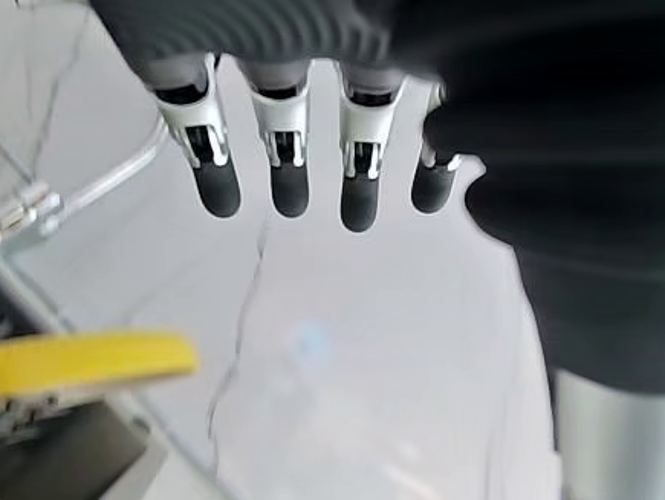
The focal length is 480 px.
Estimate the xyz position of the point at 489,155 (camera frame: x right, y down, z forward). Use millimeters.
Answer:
(22, -13, 68)

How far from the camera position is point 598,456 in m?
0.080

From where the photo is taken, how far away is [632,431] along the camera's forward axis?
7.4cm

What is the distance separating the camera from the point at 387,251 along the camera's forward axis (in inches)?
30.38

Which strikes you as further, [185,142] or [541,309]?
[185,142]

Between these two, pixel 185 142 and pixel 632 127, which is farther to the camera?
pixel 185 142

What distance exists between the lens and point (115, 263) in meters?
0.693

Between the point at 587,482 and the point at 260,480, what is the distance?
656 millimetres

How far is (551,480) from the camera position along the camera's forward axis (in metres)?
0.737

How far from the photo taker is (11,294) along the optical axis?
52.0cm

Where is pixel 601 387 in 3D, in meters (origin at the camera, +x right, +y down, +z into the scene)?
(0.044, 0.023, 0.074)

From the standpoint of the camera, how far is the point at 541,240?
0.067 metres

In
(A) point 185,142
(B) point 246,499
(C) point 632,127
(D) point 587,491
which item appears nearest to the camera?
(C) point 632,127

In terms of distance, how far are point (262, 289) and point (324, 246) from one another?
11.8 centimetres

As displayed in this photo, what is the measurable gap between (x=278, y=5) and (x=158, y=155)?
28.11 inches

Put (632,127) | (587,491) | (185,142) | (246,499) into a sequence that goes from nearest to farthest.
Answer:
1. (632,127)
2. (587,491)
3. (185,142)
4. (246,499)

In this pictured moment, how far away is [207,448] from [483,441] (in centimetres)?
42.8

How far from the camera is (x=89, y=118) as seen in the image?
0.734 m

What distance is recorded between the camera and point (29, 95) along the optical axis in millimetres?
727

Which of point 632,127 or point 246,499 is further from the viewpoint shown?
point 246,499

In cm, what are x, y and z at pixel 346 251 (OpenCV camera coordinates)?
(2.1, 0.4, 75.9)

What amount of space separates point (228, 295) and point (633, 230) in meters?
0.682

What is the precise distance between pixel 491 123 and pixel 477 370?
2.479 feet
